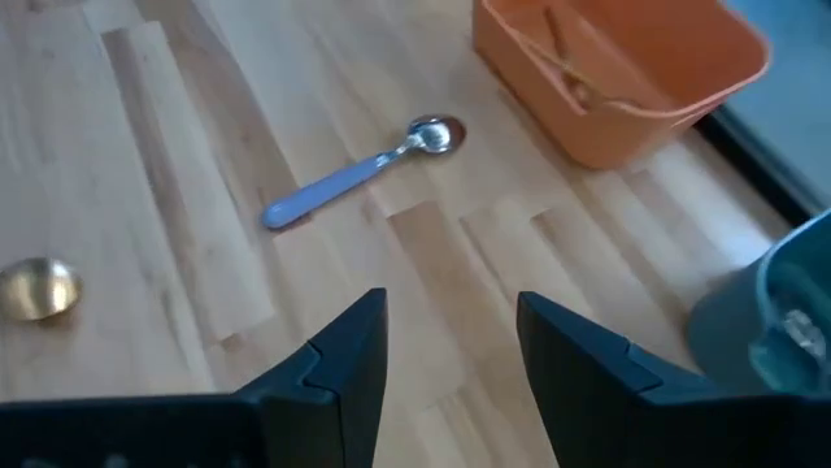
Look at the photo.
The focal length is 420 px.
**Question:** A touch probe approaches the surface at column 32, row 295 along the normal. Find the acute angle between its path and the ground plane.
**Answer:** approx. 89 deg

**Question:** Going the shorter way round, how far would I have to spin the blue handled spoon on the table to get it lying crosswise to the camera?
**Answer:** approx. 40 deg

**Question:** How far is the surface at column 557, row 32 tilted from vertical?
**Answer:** approx. 87 deg

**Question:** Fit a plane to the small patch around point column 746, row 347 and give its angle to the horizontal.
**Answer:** approx. 78 deg

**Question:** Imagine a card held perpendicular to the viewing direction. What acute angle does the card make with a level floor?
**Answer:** approx. 27 deg

